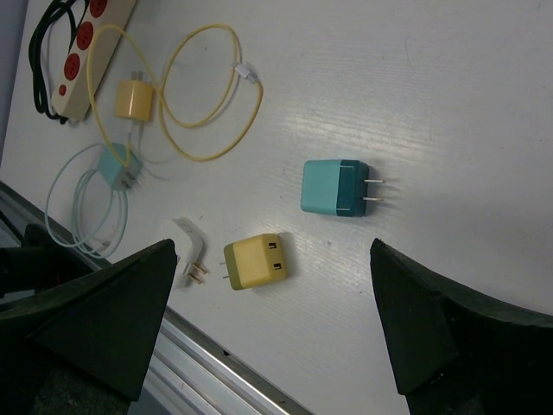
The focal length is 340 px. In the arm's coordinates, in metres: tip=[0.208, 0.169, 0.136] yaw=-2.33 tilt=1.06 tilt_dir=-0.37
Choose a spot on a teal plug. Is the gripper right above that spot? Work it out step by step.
Teal plug: at (334, 186)
Going straight down, the gripper lands at: (373, 239)
Offset right in the image ≈ -0.017 m
Offset up in the image ≈ 0.039 m
Image right, in the arm's axes = (cos(yaw), sin(yaw)) = (cos(-2.33), sin(-2.33)) = (-0.688, -0.725)
Image up, in the arm's axes = (-sin(yaw), cos(yaw)) = (0.725, -0.688)
Move = offset right × image right + offset up × image up = -0.017 × (-0.688, -0.725) + 0.039 × (0.725, -0.688) = (0.040, -0.015) m
Goal = tip + move = (0.208, 0.169) + (0.040, -0.015) = (0.248, 0.154) m
Length of the move = √(0.040² + (-0.015)²) = 0.043 m
Lined up (within 0.02 m)? 0.043 ≥ 0.02, so no
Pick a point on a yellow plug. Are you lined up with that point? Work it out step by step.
Yellow plug: at (254, 258)
Going straight down, the gripper lands at: (373, 239)
Offset right in the image ≈ -0.091 m
Offset up in the image ≈ -0.017 m
Image right, in the arm's axes = (cos(yaw), sin(yaw)) = (cos(-2.33), sin(-2.33)) = (-0.688, -0.725)
Image up, in the arm's axes = (-sin(yaw), cos(yaw)) = (0.725, -0.688)
Move = offset right × image right + offset up × image up = -0.091 × (-0.688, -0.725) + (-0.017) × (0.725, -0.688) = (0.050, 0.078) m
Goal = tip + move = (0.208, 0.169) + (0.050, 0.078) = (0.258, 0.247) m
Length of the move = √(0.050² + 0.078²) = 0.093 m
Lined up (within 0.02 m)? 0.093 ≥ 0.02, so no
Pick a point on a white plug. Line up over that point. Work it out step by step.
White plug: at (179, 229)
Going straight down, the gripper lands at: (373, 239)
Offset right in the image ≈ -0.196 m
Offset up in the image ≈ 0.007 m
Image right, in the arm's axes = (cos(yaw), sin(yaw)) = (cos(-2.33), sin(-2.33)) = (-0.688, -0.725)
Image up, in the arm's axes = (-sin(yaw), cos(yaw)) = (0.725, -0.688)
Move = offset right × image right + offset up × image up = -0.196 × (-0.688, -0.725) + 0.007 × (0.725, -0.688) = (0.140, 0.137) m
Goal = tip + move = (0.208, 0.169) + (0.140, 0.137) = (0.348, 0.306) m
Length of the move = √(0.140² + 0.137²) = 0.196 m
Lined up already (within 0.02 m)? 0.196 ≥ 0.02, so no
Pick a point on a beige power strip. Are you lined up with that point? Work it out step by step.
Beige power strip: at (70, 97)
Going straight down, the gripper lands at: (373, 239)
Offset right in the image ≈ -0.395 m
Offset up in the image ≈ 0.182 m
Image right, in the arm's axes = (cos(yaw), sin(yaw)) = (cos(-2.33), sin(-2.33)) = (-0.688, -0.725)
Image up, in the arm's axes = (-sin(yaw), cos(yaw)) = (0.725, -0.688)
Move = offset right × image right + offset up × image up = -0.395 × (-0.688, -0.725) + 0.182 × (0.725, -0.688) = (0.404, 0.161) m
Goal = tip + move = (0.208, 0.169) + (0.404, 0.161) = (0.612, 0.330) m
Length of the move = √(0.404² + 0.161²) = 0.435 m
Lined up (within 0.02 m)? 0.435 ≥ 0.02, so no
